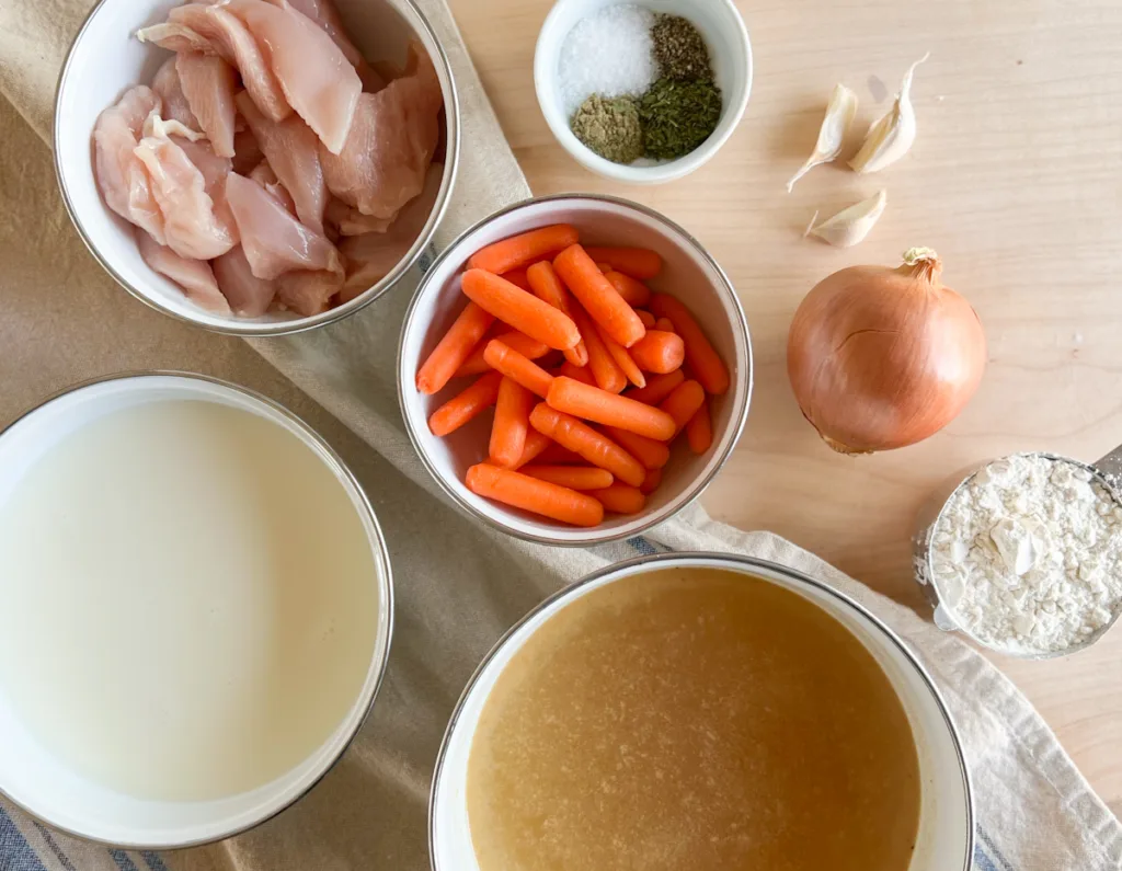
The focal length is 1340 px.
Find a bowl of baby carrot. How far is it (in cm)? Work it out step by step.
Position in the image: (573, 369)
Opposite edges: (412, 433), (739, 302)
Apparent size = √((739 - 412)² + (433 - 302)²) = 352 px
True size ≈ 14.3 cm
Depth = focal length · true size / apparent size = 1340 · 14.3 / 352 = 54.4 cm
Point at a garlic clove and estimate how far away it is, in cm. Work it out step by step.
Position in the image: (890, 132)
Opposite edges: (868, 172), (930, 53)
Apparent size = √((930 - 868)² + (172 - 53)²) = 134 px
True size ≈ 5.5 cm
Depth = focal length · true size / apparent size = 1340 · 5.5 / 134 = 55.0 cm
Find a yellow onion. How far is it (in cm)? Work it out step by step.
Position in the image: (883, 354)
Opposite edges: (806, 419), (954, 293)
Apparent size = √((954 - 806)² + (419 - 293)²) = 194 px
True size ≈ 7.6 cm
Depth = focal length · true size / apparent size = 1340 · 7.6 / 194 = 52.5 cm
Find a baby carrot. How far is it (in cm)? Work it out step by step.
Position in the image: (534, 495)
Opposite edges: (467, 473), (603, 516)
Apparent size = √((603 - 467)² + (516 - 473)²) = 143 px
True size ≈ 5.7 cm
Depth = focal length · true size / apparent size = 1340 · 5.7 / 143 = 53.4 cm
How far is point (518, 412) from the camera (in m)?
0.546
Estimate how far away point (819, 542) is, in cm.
57.2
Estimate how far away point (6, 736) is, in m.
0.559
